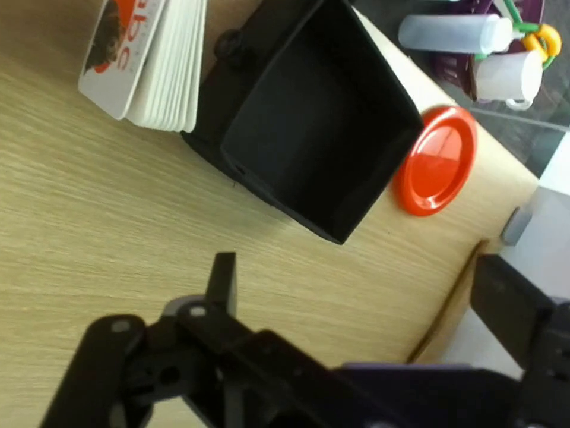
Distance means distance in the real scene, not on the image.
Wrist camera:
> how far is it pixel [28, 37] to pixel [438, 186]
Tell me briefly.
Approximately 459 mm.
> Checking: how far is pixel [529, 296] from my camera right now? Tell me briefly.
It's roughly 129 mm from the lens.
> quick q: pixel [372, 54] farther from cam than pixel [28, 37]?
Yes
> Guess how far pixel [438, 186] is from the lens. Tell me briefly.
Roughly 552 mm.
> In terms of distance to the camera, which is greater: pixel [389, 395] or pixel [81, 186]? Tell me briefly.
Pixel [81, 186] is deeper.
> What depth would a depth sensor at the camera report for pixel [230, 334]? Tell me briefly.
About 103 mm.
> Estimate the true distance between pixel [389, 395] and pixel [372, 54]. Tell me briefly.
I'd say 301 mm.
